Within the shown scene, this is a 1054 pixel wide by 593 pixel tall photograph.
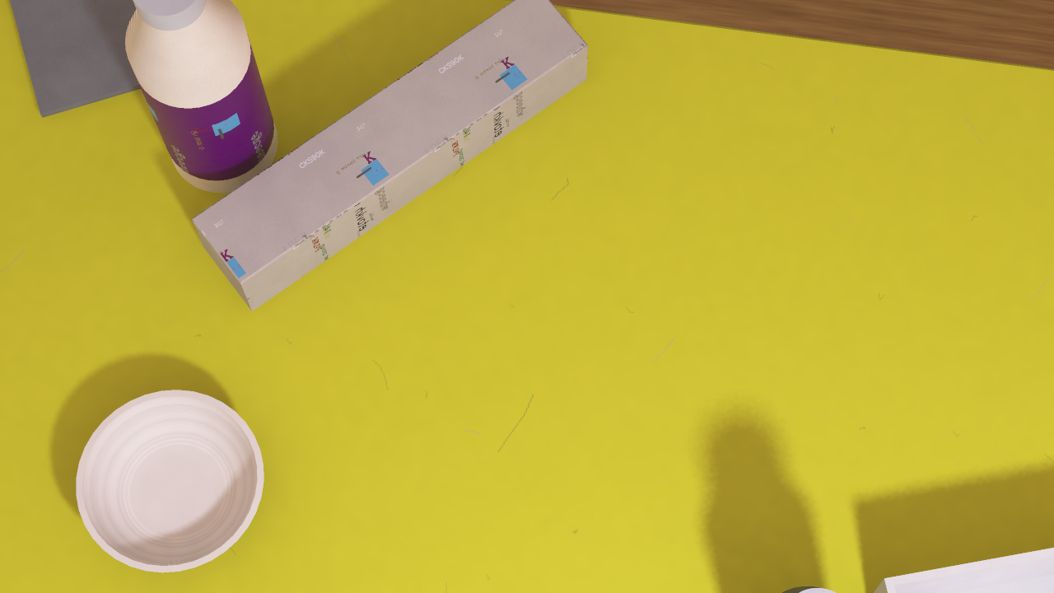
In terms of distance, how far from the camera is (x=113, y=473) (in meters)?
0.91

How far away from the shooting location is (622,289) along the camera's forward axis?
0.95m

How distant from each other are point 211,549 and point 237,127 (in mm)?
191

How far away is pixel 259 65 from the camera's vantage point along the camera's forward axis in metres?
0.99

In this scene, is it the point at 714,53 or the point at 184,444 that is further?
the point at 714,53

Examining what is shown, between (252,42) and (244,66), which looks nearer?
(244,66)

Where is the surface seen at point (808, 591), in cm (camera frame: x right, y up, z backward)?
(11.2, -11.7, -79.5)

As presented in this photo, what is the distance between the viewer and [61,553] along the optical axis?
90.6 centimetres

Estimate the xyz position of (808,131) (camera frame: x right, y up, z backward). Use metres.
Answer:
(0.137, 0.080, -0.974)

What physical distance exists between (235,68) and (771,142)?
0.27m

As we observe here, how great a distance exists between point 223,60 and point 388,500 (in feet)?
0.70

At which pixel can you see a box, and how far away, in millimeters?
(392, 148), 931 millimeters

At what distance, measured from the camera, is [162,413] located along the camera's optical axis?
91.4 cm

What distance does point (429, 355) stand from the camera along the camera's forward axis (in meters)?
0.94

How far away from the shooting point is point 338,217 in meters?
0.92

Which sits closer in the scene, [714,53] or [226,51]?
[226,51]

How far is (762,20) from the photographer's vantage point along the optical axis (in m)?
1.99

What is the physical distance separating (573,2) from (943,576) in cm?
122.9
